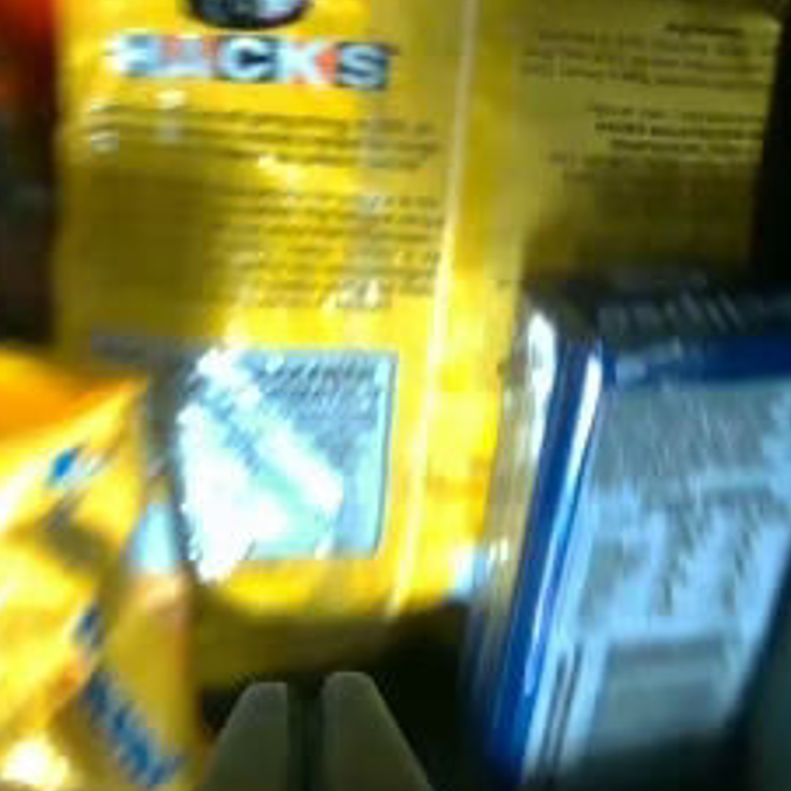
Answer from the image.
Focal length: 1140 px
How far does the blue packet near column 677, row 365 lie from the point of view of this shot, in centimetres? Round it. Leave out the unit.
14
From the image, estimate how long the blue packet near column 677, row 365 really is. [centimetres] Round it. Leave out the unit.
7
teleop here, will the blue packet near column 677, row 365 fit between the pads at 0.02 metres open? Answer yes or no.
no
